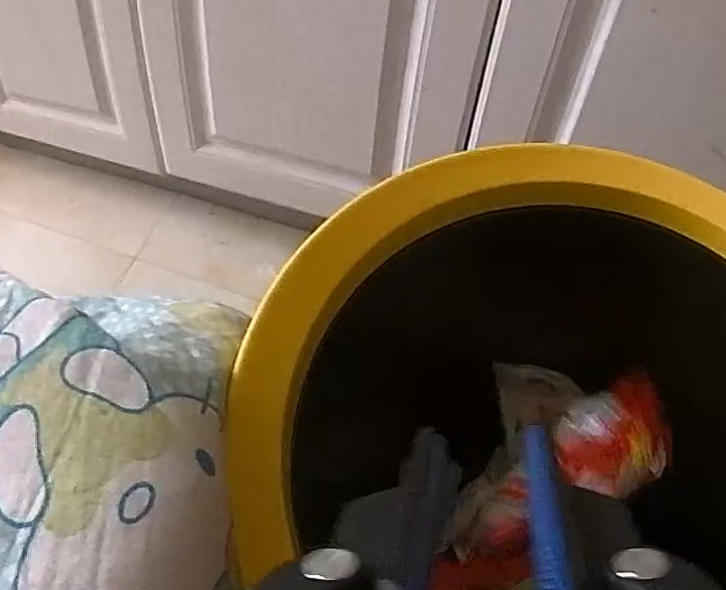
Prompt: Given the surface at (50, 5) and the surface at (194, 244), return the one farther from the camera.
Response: Checking the surface at (50, 5) against the surface at (194, 244), the farther from the camera turns out to be the surface at (194, 244).

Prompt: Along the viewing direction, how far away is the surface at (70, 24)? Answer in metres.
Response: The surface at (70, 24) appears at a camera distance of 0.656 m.

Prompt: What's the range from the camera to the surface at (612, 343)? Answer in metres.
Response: Seen from the camera, the surface at (612, 343) lies at a depth of 0.316 m.

